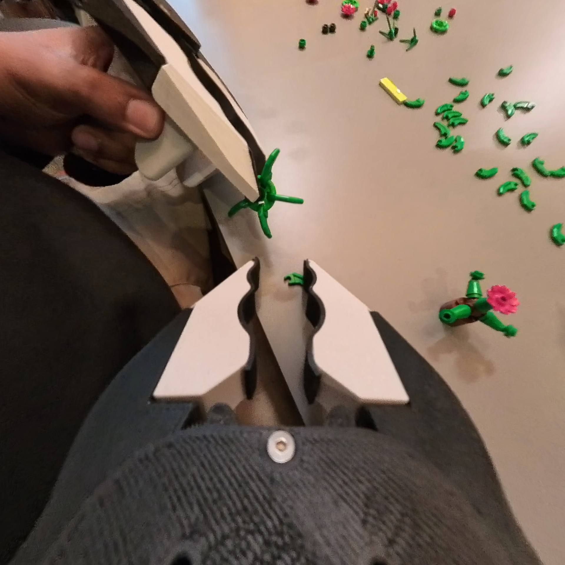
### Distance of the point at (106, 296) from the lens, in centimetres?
That's 13 centimetres.

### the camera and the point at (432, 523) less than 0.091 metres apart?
yes

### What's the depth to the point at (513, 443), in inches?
It's 5 inches away.

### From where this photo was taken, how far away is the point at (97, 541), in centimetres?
Depth: 4 centimetres.

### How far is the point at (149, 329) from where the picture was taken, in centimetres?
The depth is 13 centimetres.

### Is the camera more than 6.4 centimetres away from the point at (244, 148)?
yes

